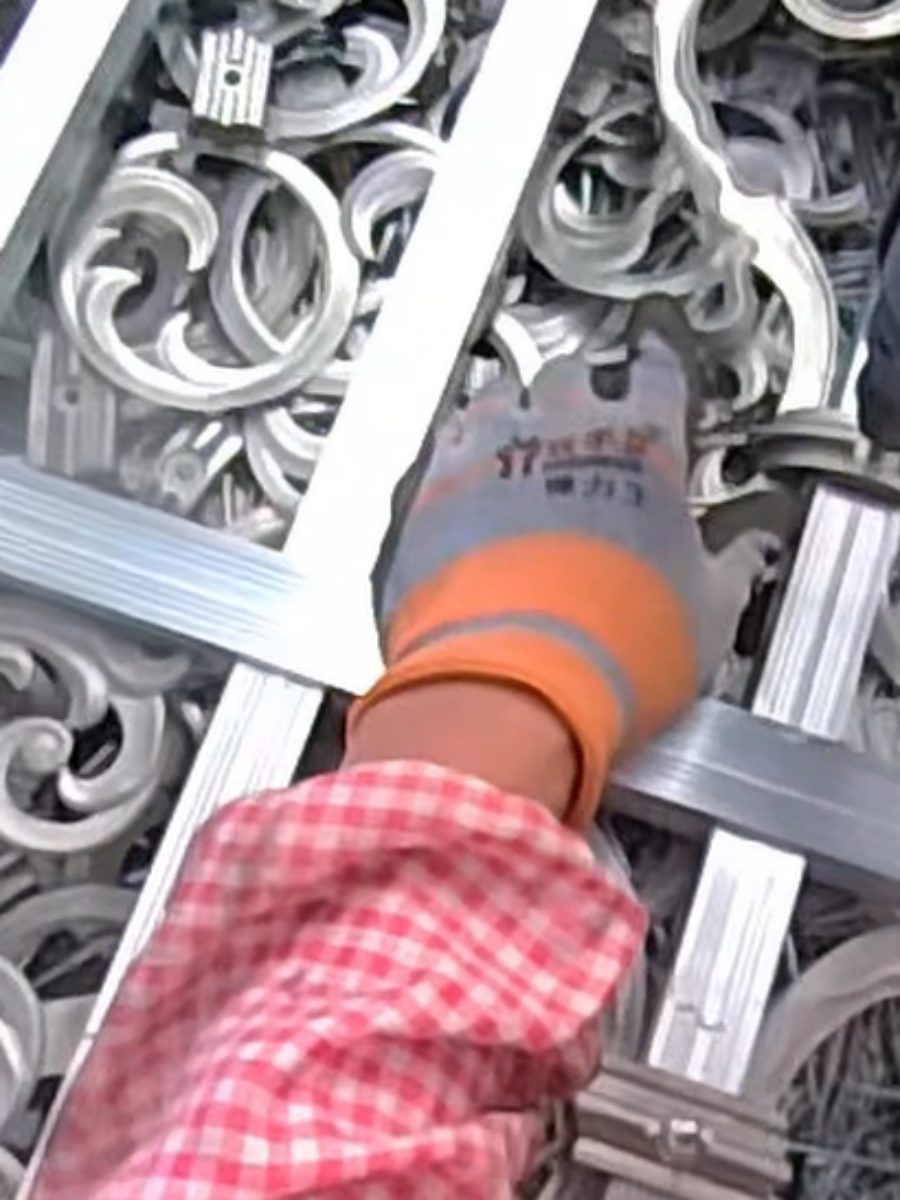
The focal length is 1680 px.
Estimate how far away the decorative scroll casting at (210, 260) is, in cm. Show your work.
Endpoints: (51, 280), (361, 280)
Actual span ~ 10.3 cm
Span in the image = 361 - 51 = 310 px
Depth = focal length * actual span / span in the image = 1680 * 10.3 / 310 = 55.8 cm
